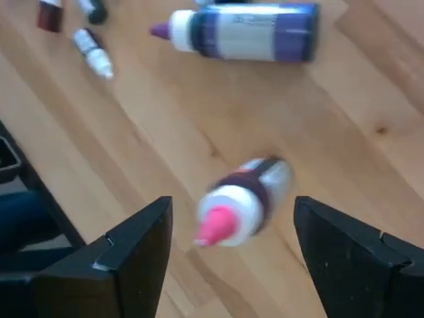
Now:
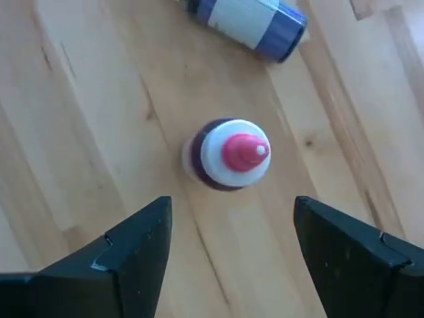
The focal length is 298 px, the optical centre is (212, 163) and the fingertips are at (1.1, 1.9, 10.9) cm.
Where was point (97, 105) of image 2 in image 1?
[176, 158]
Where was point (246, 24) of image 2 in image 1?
[252, 42]
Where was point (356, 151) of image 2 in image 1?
out of view
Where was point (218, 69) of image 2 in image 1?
[256, 90]
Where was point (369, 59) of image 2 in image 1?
out of view
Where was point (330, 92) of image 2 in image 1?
[396, 58]
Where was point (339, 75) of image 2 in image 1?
[403, 30]
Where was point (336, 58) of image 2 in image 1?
[390, 13]
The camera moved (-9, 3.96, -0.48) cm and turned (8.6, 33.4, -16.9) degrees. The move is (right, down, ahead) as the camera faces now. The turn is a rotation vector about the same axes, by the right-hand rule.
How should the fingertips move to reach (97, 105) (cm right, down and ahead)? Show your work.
Match in image 1: (176, 158)
Lens distortion: small
Without the rotation = (176, 158) rotated by (-8.6, -33.4, 16.9) degrees = (-42, 164)
Parallax in x = -42 - 97 = -139 px
Pixels from centre = -42 - 212 = -254 px
Depth = (focal length * move right - pixels from centre * move ahead) / parallax = (298 * (-9) - (-254) * (-0.48)) / (-139) = (-2682 - 121.92) / (-139) = -2803.92 / (-139) = 20.2 cm
Right of the camera = (x - centre x) * depth / focal length = (97 - 212) * 20.2 / 298 = -7.8 cm
Down from the camera = (y - centre y) * depth / focal length = (105 - 163) * 20.2 / 298 = -3.9 cm
Offset = (right, down, depth) - fingertips = (-7.8, -3.9, 20.2) - (1.1, 1.9, 10.9) = (-8.9, -5.8, 9.3) cm
Between the fingers? no
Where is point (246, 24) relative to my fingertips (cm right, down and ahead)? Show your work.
Match in image 1: (252, 42)
Lens distortion: small
Without the rotation = (252, 42) rotated by (-8.6, -33.4, 16.9) degrees = (103, 77)
Parallax in x = 103 - 246 = -143 px
Pixels from centre = 103 - 212 = -109 px
Depth = (focal length * move right - pixels from centre * move ahead) / parallax = (298 * (-9) - (-109) * (-0.48)) / (-143) = (-2682 - 52.32) / (-143) = -2734.32 / (-143) = 19.1 cm
Right of the camera = (x - centre x) * depth / focal length = (246 - 212) * 19.1 / 298 = 2.2 cm
Down from the camera = (y - centre y) * depth / focal length = (24 - 163) * 19.1 / 298 = -8.9 cm
Offset = (right, down, depth) - fingertips = (2.2, -8.9, 19.1) - (1.1, 1.9, 10.9) = (1.1, -10.8, 8.2) cm
Between the fingers? no
